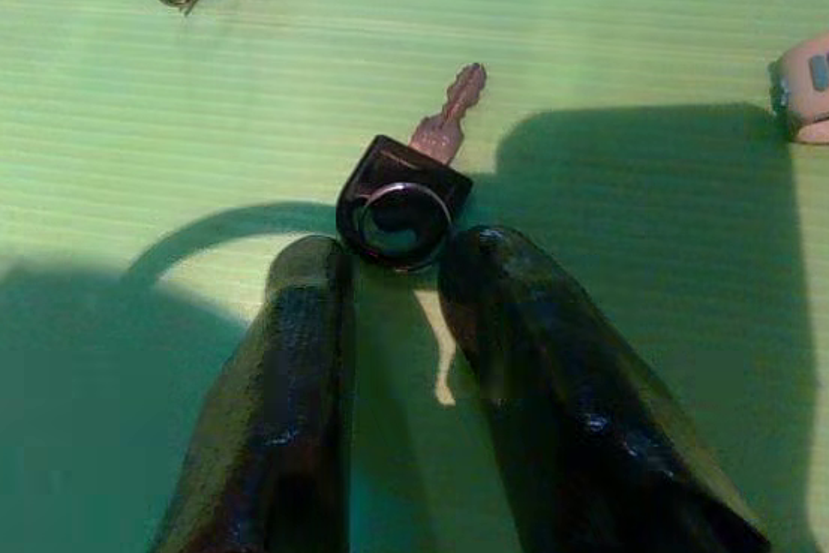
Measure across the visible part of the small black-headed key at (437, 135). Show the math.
Physical size ≈ 4.1 cm
Edges: (369, 258), (477, 63)
Size in pixels = √((477 − 369)² + (258 − 63)²) = 223 px
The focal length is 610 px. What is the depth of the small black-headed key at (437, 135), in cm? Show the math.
Depth = focal length × physical size / size in pixels = 610 × 4.1 / 223 = 11.2 cm
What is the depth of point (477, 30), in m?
0.113
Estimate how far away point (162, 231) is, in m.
0.113
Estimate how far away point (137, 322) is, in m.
0.110
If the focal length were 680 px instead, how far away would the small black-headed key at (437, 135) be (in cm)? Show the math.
Depth = focal length × physical size / size in pixels = 680 × 4.1 / 223 = 12.5 cm
